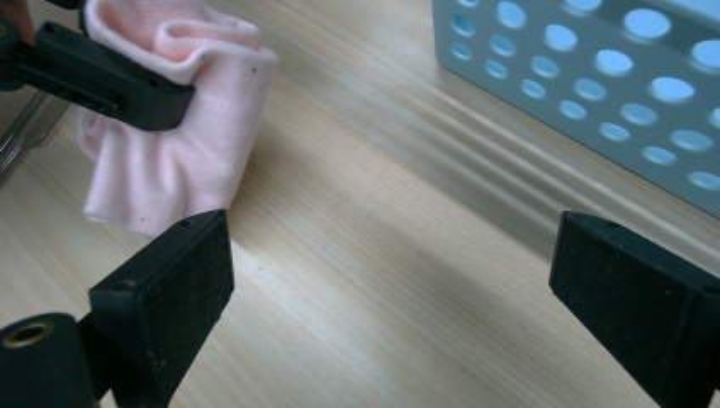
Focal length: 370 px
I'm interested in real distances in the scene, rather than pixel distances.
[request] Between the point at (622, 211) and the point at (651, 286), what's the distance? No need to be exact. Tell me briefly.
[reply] 3 in or so.
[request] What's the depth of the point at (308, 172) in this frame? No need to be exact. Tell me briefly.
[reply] Somewhere near 7 in.
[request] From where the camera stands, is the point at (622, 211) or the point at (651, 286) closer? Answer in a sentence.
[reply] The point at (651, 286) is closest.
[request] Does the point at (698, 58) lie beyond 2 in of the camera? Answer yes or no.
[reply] Yes.
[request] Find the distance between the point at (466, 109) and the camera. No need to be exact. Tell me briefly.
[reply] Around 6 in.
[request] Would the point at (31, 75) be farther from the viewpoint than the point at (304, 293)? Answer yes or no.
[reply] No.
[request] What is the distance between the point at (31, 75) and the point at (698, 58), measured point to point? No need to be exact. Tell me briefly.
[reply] Close to 7 in.
